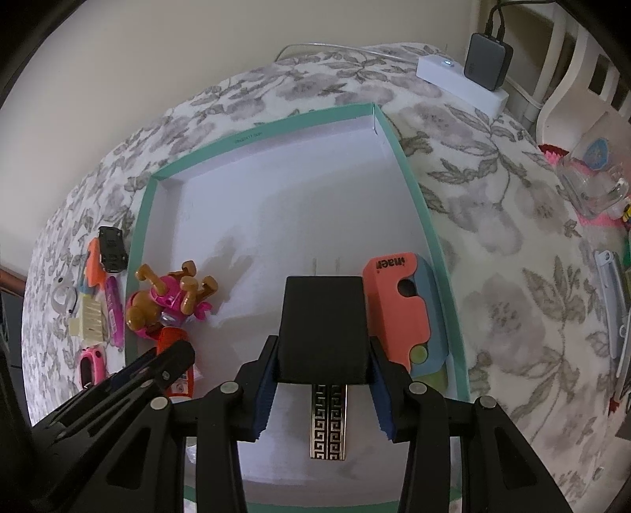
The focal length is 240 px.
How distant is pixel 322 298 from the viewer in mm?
111

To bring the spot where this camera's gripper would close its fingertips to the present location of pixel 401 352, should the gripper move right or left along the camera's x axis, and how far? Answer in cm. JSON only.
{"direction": "right", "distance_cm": 4.2}

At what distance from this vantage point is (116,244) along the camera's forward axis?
0.670 feet

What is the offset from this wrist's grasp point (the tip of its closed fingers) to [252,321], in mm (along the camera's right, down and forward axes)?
(-47, -7, 31)

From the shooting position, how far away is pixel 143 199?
184mm

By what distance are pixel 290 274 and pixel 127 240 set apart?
21.7cm

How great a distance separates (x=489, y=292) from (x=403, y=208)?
0.087 metres

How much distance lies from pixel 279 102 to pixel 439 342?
28.8 cm

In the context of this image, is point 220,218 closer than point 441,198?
No

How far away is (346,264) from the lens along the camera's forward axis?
0.522ft

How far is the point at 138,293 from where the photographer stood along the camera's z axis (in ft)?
0.479

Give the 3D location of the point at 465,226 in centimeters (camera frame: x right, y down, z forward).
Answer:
(10.8, -3.8, 15.4)

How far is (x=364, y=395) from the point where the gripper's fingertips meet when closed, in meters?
0.044

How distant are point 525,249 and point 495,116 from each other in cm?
17.2

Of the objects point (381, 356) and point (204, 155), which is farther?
point (204, 155)

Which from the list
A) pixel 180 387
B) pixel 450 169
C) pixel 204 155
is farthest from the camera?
pixel 204 155

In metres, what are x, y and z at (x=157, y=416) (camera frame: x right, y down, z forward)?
(-0.052, 0.044, 0.055)

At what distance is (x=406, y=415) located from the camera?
0.064 metres

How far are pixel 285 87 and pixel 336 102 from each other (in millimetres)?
86

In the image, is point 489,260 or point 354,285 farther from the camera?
point 489,260

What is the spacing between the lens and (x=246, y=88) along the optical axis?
0.257 metres

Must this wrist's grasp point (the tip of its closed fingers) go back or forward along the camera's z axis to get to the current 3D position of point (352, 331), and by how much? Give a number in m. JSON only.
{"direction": "back", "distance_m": 0.027}

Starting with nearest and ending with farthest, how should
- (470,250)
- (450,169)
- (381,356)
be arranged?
(381,356), (470,250), (450,169)

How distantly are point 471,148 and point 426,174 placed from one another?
2.66 inches

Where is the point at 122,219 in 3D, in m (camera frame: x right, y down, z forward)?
(-0.255, -0.076, 0.230)

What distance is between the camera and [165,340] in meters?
0.139

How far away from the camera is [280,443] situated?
0.134 meters
